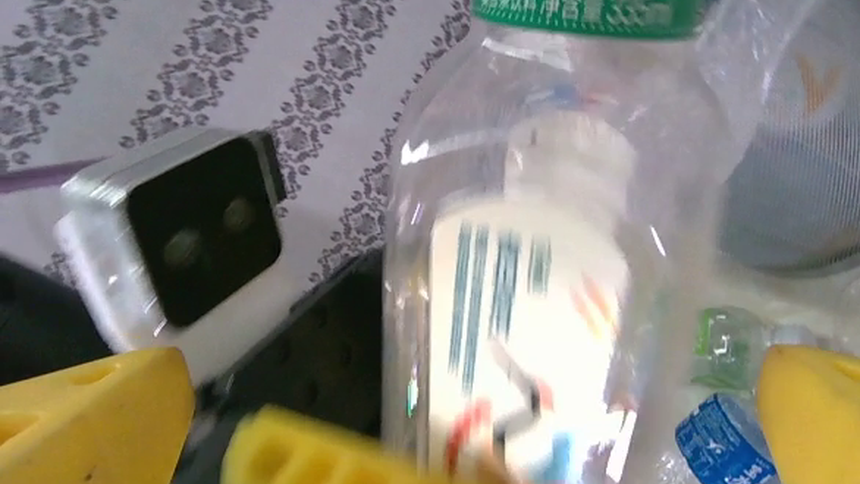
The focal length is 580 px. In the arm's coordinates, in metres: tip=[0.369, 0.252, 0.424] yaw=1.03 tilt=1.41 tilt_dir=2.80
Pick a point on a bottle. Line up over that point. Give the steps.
Bottle: pixel (719, 459)
Spot straight below the gripper: (584, 420)
Error right in the image ≈ -0.151 m, ignoring height (the point only appears right of the landing spot because of the viewpoint)
Error up in the image ≈ 0.120 m, ignoring height (the point only appears below the landing spot because of the viewpoint)
Image right, in the arm's axes = (cos(yaw), sin(yaw)) = (cos(1.03), sin(1.03)) = (0.515, 0.857)
Image up, in the arm's axes = (-sin(yaw), cos(yaw)) = (-0.857, 0.515)
Move = error right * image right + error up * image up = -0.151 * (0.515, 0.857) + 0.120 * (-0.857, 0.515) = (-0.181, -0.068) m
Target = tip + move = (0.369, 0.252) + (-0.181, -0.068) = (0.188, 0.184) m
Length of the move = sqrt((-0.181)^2 + (-0.068)^2) = 0.193 m
Lined up already (within 0.02 m)? 0.193 >= 0.02, so no
